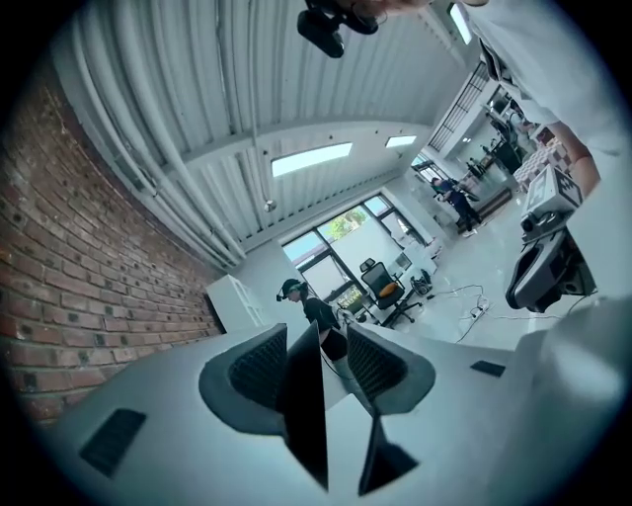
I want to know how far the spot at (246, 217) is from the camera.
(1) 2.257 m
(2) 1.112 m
1
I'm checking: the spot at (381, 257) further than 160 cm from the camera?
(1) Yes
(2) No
1
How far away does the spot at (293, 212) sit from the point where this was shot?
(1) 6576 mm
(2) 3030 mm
2
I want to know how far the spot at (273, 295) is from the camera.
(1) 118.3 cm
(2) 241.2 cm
2
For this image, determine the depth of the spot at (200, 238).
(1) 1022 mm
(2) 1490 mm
2
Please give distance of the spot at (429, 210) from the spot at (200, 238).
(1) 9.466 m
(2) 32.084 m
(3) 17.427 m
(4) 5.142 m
4
